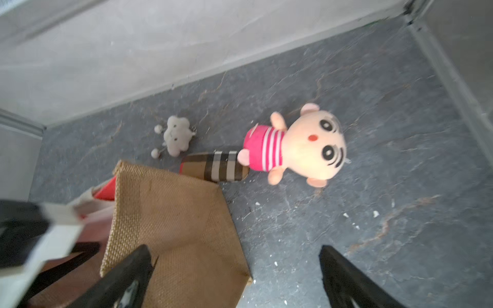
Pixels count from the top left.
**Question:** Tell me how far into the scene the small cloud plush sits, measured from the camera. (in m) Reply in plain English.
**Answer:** Measured from the camera, the small cloud plush is 0.404 m away.

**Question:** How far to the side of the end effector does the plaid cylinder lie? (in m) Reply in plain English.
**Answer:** The side-to-side move that centers the gripper on the plaid cylinder is 0.050 m to the left.

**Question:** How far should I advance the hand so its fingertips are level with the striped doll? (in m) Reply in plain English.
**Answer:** The fingertips would come level with the striped doll after a forward move of 0.201 m.

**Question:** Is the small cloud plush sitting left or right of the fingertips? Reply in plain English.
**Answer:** Horizontally, the small cloud plush is offset from the gripper to the left.

